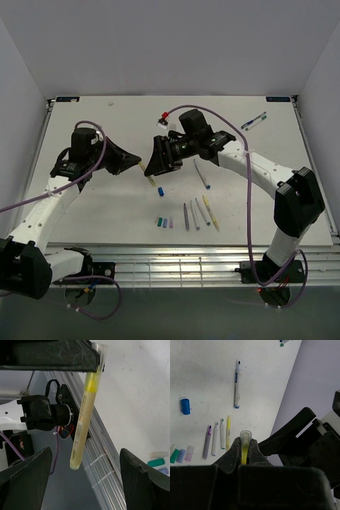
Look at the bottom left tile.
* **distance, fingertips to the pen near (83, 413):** 3 centimetres
